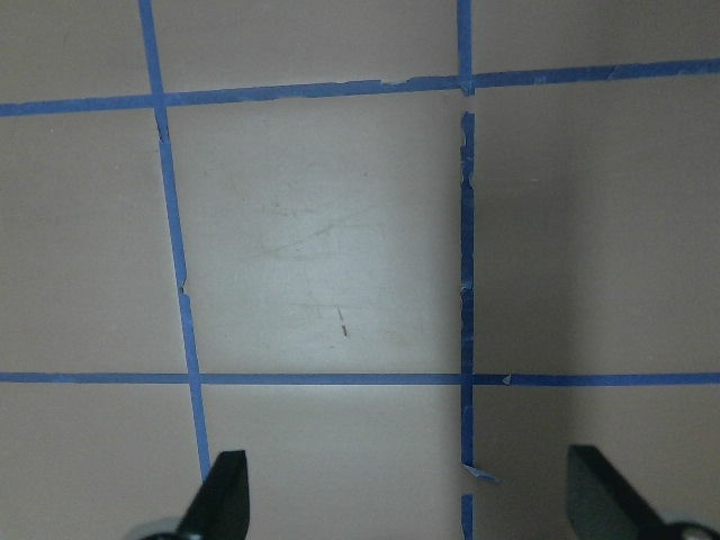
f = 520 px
- point [677, 18] camera range: 361 millimeters
- point [143, 108] camera depth: 414 millimeters
- d(point [75, 32], point [143, 108]): 76 millimeters
- closer to camera (point [191, 459] vs point [75, 32]): Point [75, 32]
- distance camera to point [80, 438]: 496 millimeters
- point [142, 219] depth from viewpoint: 436 millimeters
